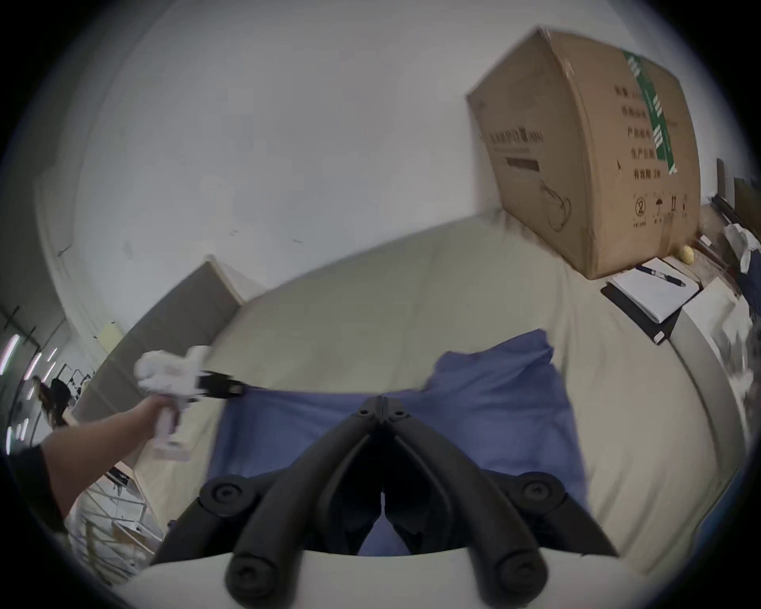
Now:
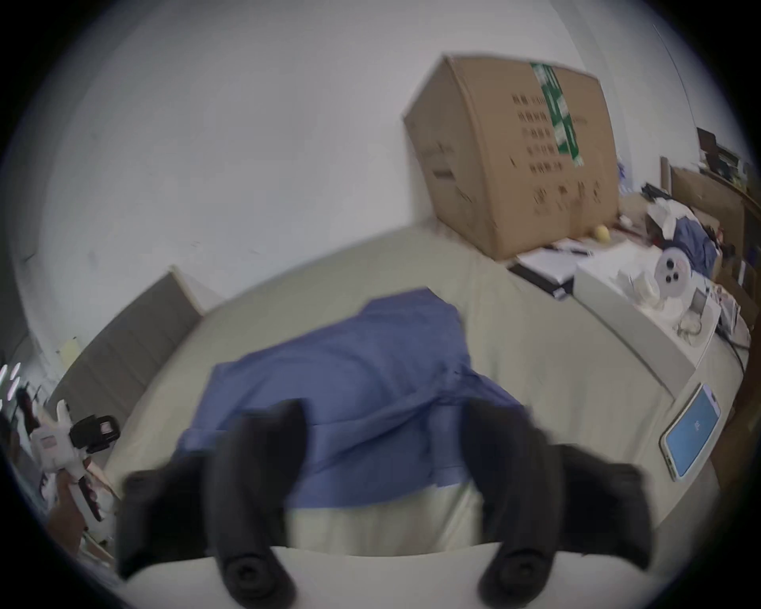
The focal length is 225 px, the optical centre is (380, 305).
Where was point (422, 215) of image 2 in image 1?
[487, 204]
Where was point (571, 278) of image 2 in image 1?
[670, 319]
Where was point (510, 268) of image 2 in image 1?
[603, 290]
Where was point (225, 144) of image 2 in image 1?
[259, 125]
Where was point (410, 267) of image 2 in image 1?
[486, 275]
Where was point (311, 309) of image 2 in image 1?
[364, 320]
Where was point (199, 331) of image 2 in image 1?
[238, 324]
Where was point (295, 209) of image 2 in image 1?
[343, 195]
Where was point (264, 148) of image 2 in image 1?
[304, 127]
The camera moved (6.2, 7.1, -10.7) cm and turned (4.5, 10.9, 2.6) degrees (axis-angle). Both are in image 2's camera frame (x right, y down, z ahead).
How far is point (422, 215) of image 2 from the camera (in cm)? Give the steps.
In image 1: (487, 204)
Lens distortion: too large to triangulate
Estimated depth ≈ 103.1 cm
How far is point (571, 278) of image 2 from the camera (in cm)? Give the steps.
In image 1: (670, 319)
Lens distortion: too large to triangulate
Estimated depth ≈ 34.4 cm
